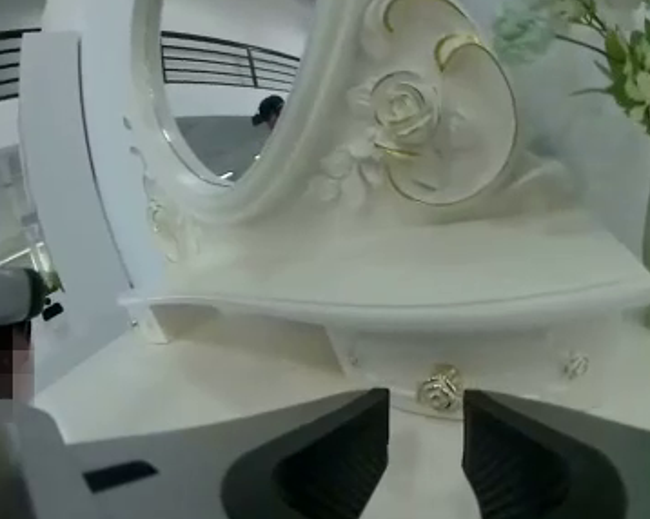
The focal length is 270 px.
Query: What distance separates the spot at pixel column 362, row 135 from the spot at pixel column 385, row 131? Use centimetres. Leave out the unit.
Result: 3.2
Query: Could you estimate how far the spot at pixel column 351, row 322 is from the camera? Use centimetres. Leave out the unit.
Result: 13.2
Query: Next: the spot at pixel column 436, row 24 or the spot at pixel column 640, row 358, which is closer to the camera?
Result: spot at pixel column 640, row 358
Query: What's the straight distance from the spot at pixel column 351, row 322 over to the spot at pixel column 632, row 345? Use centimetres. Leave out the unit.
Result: 19.7
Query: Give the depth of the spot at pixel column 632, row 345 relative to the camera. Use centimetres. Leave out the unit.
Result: 10.7
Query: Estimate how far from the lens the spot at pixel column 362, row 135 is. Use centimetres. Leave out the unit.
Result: 22.6
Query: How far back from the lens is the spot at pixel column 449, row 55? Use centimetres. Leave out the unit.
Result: 15.5
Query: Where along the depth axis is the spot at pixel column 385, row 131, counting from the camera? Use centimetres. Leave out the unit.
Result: 19.9
